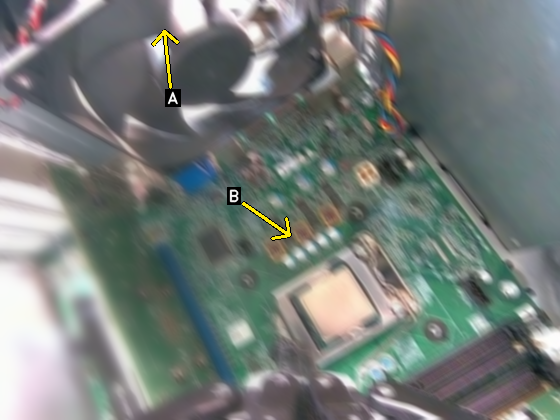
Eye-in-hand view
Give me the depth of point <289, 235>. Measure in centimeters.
21.5 centimeters

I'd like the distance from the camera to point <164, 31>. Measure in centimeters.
11.7 centimeters

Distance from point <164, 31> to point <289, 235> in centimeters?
13.1 centimeters

